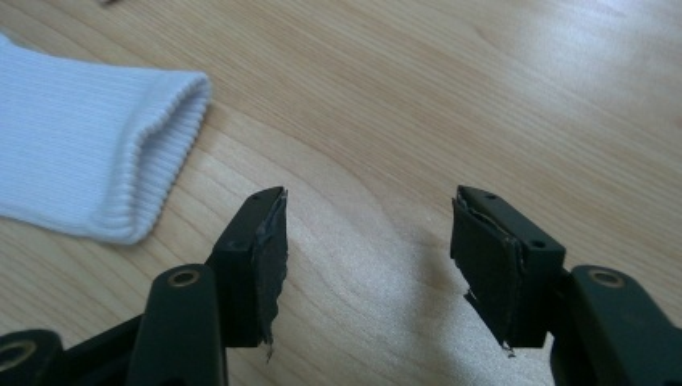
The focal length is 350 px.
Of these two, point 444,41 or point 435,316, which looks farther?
point 444,41

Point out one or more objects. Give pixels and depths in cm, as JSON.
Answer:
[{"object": "flat sock", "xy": [71, 169], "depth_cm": 12.5}]

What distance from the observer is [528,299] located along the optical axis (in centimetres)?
7.0

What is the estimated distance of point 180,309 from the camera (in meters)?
0.057

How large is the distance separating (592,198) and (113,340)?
0.153 m

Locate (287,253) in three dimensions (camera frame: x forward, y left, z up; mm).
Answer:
(117, 18, -20)

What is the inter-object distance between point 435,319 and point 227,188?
0.085m

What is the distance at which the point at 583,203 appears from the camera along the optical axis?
0.129 m

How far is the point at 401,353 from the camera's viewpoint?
10.7 cm

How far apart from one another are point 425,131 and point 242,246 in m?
0.097

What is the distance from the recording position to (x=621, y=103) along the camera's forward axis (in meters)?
0.149

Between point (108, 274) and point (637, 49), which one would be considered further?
point (637, 49)

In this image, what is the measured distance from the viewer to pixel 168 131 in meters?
0.129

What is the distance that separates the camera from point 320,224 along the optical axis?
124 millimetres

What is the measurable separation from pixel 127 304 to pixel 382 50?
142mm

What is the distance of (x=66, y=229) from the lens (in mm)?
119

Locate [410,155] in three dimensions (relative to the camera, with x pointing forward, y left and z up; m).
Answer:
(0.136, -0.027, 0.015)
